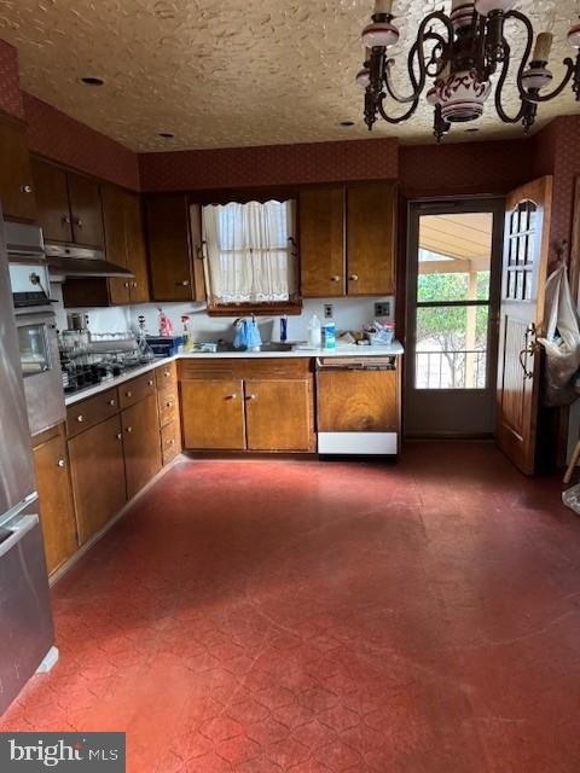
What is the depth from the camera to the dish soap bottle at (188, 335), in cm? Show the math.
Edges: (185, 314), (189, 351)
Actual size across the line of sight ≈ 32.5 cm
Apparent size = √((189 − 185)² + (351 − 314)²) = 37 px
Focal length ≈ 540 px
Distance from the camera = focal length × actual size ÷ apparent size = 540 × 32.5 ÷ 37 = 474.3 cm
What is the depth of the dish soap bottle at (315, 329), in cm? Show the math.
Edges: (315, 314), (315, 348)
Actual size across the line of sight ≈ 28.0 cm
Apparent size = 348 − 314 = 34 px
Distance from the camera = focal length × actual size ÷ apparent size = 540 × 28.0 ÷ 34 = 444.7 cm
